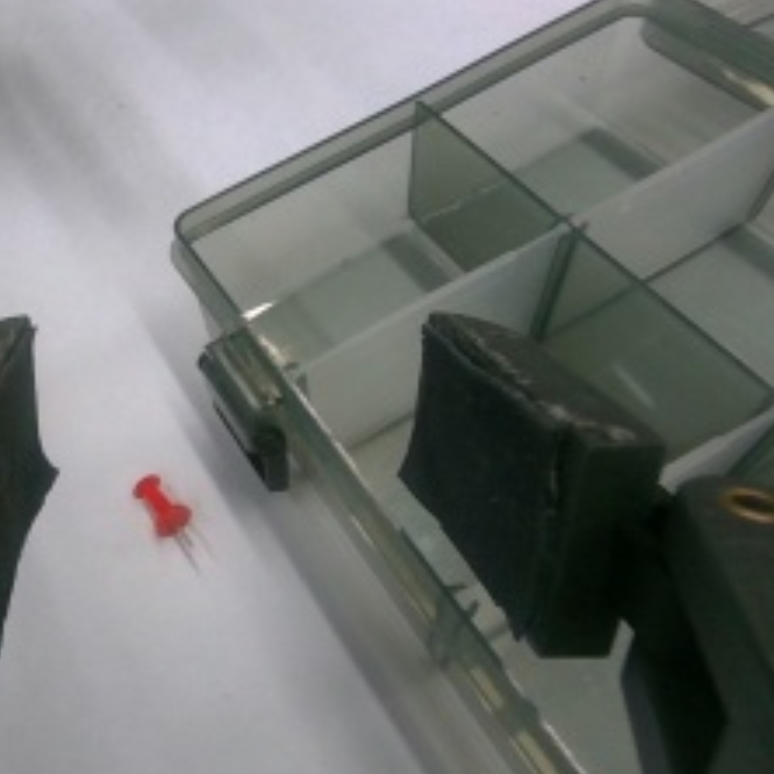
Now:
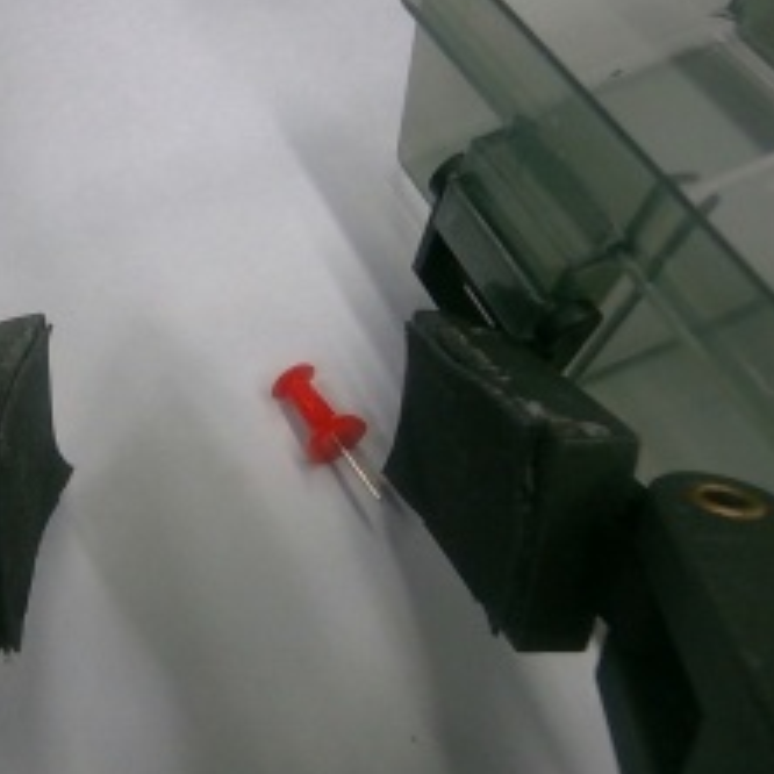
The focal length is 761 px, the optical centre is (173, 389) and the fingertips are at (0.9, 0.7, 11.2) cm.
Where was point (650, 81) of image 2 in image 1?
[370, 261]
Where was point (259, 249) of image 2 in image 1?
[126, 402]
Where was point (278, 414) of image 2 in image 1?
[139, 507]
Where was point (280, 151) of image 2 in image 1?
[139, 334]
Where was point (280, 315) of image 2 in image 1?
[138, 443]
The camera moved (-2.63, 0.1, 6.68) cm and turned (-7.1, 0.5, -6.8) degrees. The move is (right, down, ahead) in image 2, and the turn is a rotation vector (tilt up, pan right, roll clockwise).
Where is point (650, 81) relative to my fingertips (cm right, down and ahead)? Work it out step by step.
Same point in image 1: (370, 261)
Lens distortion: small
With the camera's turn undone = (370, 261) rotated by (7.1, -0.5, 6.8) degrees = (388, 187)
Disparity in x = 388 - 650 = -262 px
Pixels from centre = 388 - 173 = 215 px
Depth = (focal length · move right - pixels from centre · move ahead) / disparity = (761 · (-2.63) - 215 · 6.68) / (-262) = (-2001.43 - 1436.2) / (-262) = -3437.63 / (-262) = 13.1 cm
Right of the camera = (x - centre x) · depth / focal length = (650 - 173) · 13.1 / 761 = 8.2 cm
Down from the camera = (y - centre y) · depth / focal length = (81 - 389) · 13.1 / 761 = -5.3 cm
From the fingertips = (right, down, depth) - fingertips = (8.2, -5.3, 13.1) - (0.9, 0.7, 11.2) = (7.3, -6.0, 1.9) cm
Between the fingers? no
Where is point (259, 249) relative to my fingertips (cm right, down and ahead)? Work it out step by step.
Same point in image 1: (126, 402)
Lens distortion: small
With the camera's turn undone = (126, 402) rotated by (7.1, -0.5, 6.8) degrees = (123, 301)
Disparity in x = 123 - 259 = -136 px
Pixels from centre = 123 - 173 = -50 px
Depth = (focal length · move right - pixels from centre · move ahead) / disparity = (761 · (-2.63) - (-50) · 6.68) / (-136) = (-2001.43 - (-334)) / (-136) = -1667.43 / (-136) = 12.3 cm
Right of the camera = (x - centre x) · depth / focal length = (259 - 173) · 12.3 / 761 = 1.4 cm
Down from the camera = (y - centre y) · depth / focal length = (249 - 389) · 12.3 / 761 = -2.3 cm
From the fingertips = (right, down, depth) - fingertips = (1.4, -2.3, 12.3) - (0.9, 0.7, 11.2) = (0.5, -3.0, 1.1) cm
Between the fingers? no
